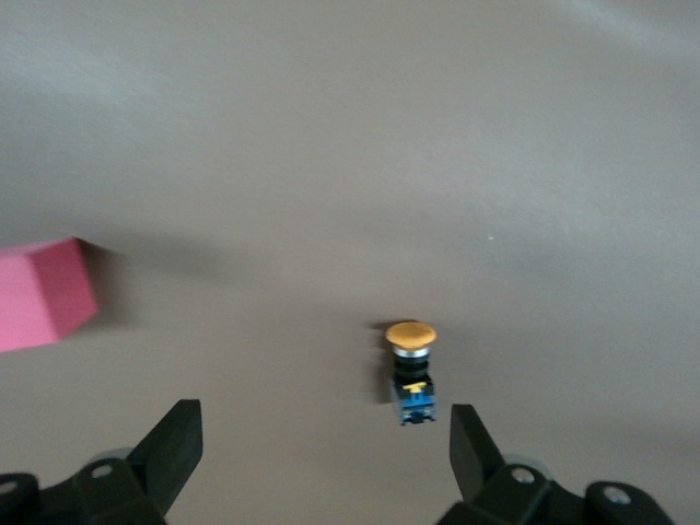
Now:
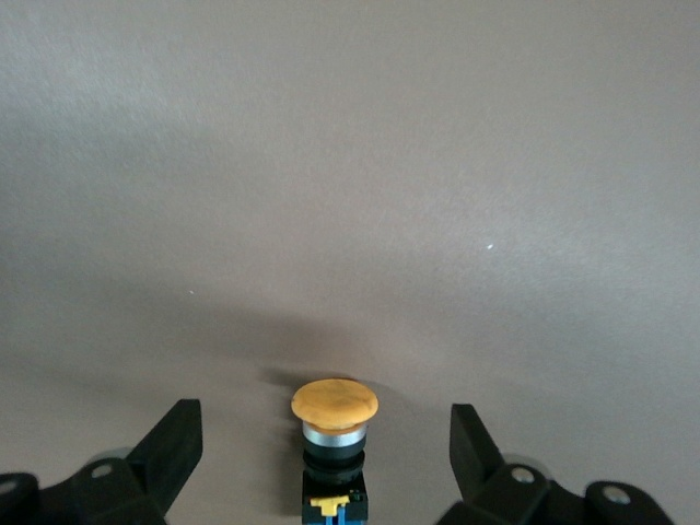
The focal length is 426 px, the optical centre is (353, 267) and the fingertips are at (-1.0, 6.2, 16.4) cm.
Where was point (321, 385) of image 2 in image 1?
[400, 326]
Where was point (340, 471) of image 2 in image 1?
[417, 370]
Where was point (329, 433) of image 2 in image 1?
[410, 350]
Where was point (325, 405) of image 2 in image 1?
[406, 335]
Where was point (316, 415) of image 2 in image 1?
[402, 340]
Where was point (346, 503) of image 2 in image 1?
[423, 386]
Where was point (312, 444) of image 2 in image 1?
[400, 357]
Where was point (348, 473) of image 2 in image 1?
[420, 371]
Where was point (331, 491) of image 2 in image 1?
[413, 381]
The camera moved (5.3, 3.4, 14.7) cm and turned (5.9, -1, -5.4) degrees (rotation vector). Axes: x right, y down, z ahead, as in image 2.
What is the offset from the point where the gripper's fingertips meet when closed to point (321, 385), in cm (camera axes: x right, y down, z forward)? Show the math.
In image 1: (400, 326)
Lens distortion: small
With the camera's turn undone = (400, 326) rotated by (-5.9, 1, 5.4) degrees = (401, 376)
Disparity in x = 401 - 321 = 80 px
Pixels from centre = 401 - 353 = 48 px
Depth = (focal length * move right - pixels from centre * move ahead) / disparity = (426 * 5.3 - 48 * 14.7) / 80 = (2257.8 - 705.6) / 80 = 1552.2 / 80 = 19.4 cm
Right of the camera = (x - centre x) * depth / focal length = (321 - 353) * 19.4 / 426 = -1.5 cm
Down from the camera = (y - centre y) * depth / focal length = (385 - 267) * 19.4 / 426 = 5.4 cm
Offset = (right, down, depth) - fingertips = (-1.5, 5.4, 19.4) - (-1.0, 6.2, 16.4) = (-0.5, -0.8, 3.0) cm
Between the fingers? no
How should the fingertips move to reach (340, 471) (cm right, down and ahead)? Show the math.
In image 1: (417, 370)
Lens distortion: small
With the camera's turn undone = (417, 370) rotated by (-5.9, 1, 5.4) degrees = (414, 424)
Disparity in x = 414 - 340 = 74 px
Pixels from centre = 414 - 353 = 61 px
Depth = (focal length * move right - pixels from centre * move ahead) / disparity = (426 * 5.3 - 61 * 14.7) / 74 = (2257.8 - 896.7) / 74 = 1361.1 / 74 = 18.4 cm
Right of the camera = (x - centre x) * depth / focal length = (340 - 353) * 18.4 / 426 = -0.6 cm
Down from the camera = (y - centre y) * depth / focal length = (471 - 267) * 18.4 / 426 = 8.8 cm
Offset = (right, down, depth) - fingertips = (-0.6, 8.8, 18.4) - (-1.0, 6.2, 16.4) = (0.4, 2.6, 2.0) cm
Between the fingers? no
